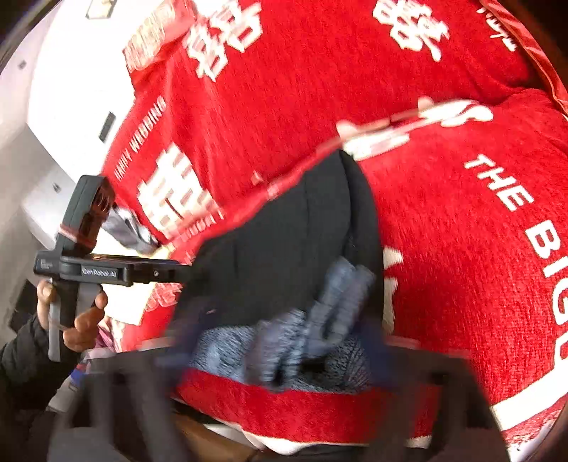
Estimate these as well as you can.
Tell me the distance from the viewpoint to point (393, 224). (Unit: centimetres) approximately 20.2 cm
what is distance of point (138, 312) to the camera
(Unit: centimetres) approximately 53.7 cm
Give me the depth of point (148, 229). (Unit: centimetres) approximately 83.8 cm
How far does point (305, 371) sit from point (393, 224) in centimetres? approximately 16.3 cm
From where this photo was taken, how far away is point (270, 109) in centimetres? approximately 41.9 cm
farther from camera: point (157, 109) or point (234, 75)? point (157, 109)
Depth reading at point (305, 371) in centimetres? approximately 12.4 cm
